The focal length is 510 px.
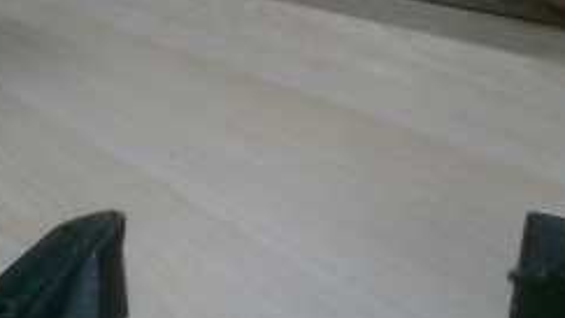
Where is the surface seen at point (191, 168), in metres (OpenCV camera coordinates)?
(-0.041, 0.004, 0.226)

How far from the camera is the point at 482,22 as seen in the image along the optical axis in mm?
269

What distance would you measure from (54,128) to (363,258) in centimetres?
18.5

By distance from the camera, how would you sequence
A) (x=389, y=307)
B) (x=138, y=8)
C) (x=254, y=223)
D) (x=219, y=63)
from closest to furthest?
(x=389, y=307) < (x=254, y=223) < (x=219, y=63) < (x=138, y=8)

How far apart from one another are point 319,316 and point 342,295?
1.1 centimetres

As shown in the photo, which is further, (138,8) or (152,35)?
(138,8)

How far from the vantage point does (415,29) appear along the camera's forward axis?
27.6cm

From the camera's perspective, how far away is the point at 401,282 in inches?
6.56

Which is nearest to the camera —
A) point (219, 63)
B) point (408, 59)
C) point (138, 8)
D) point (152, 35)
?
point (408, 59)

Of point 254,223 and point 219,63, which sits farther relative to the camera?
point 219,63

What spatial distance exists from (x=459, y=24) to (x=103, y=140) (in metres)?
0.192

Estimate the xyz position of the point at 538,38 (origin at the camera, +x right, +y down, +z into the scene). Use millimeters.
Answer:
(123, -58, 251)

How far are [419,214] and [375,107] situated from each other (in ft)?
0.217

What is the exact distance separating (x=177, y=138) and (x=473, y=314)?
15.3cm

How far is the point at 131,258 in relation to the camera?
7.65 inches

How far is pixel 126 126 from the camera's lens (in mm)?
259

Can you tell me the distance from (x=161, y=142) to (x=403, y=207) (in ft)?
0.393

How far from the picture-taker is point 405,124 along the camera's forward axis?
0.222 metres

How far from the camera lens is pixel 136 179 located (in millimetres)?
228

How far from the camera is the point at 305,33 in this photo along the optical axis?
29.3cm

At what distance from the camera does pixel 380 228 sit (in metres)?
0.184

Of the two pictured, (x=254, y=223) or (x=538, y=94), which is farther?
(x=538, y=94)

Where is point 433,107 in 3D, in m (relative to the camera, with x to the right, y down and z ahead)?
(0.067, -0.022, 0.228)
